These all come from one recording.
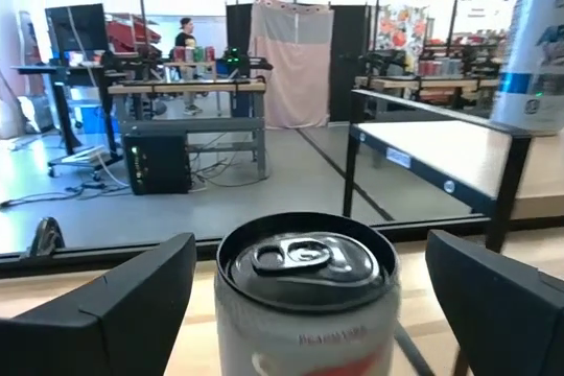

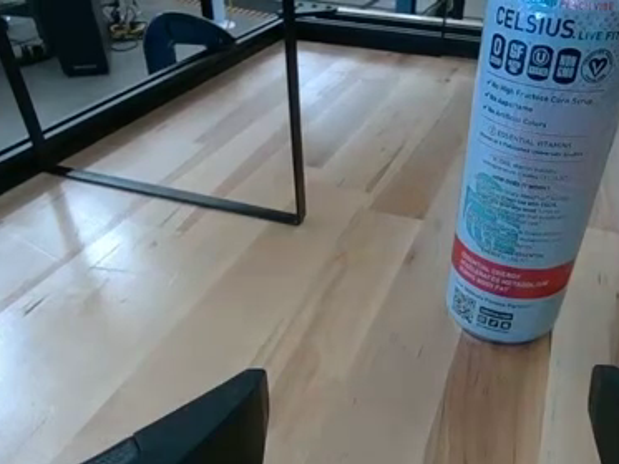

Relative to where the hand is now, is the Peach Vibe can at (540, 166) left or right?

Right.

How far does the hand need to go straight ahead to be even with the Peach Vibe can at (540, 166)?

~11.0 centimeters.

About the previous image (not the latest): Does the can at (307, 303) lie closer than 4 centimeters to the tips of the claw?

Yes.

